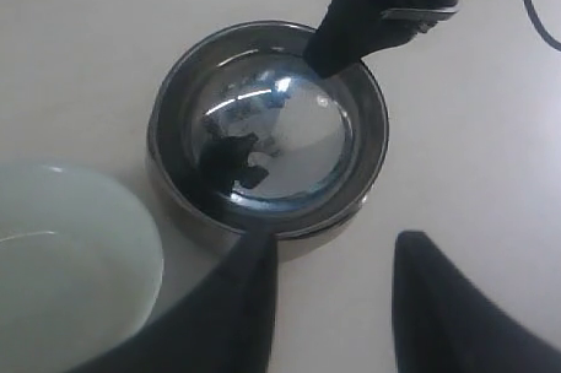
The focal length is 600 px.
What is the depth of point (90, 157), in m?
0.401
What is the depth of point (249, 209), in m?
0.349
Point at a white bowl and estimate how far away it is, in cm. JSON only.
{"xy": [60, 252], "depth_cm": 35.1}
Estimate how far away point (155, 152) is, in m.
0.336
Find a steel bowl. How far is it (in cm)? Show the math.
Pixel: (263, 145)
Endpoints: (152, 113), (387, 143)
Span in pixels = √((387 − 152)² + (143 − 113)²) = 237 px
Physical span ≈ 14.1 cm
Distance from the camera = focal length × physical span / span in pixels = 600 × 14.1 / 237 = 35.7 cm
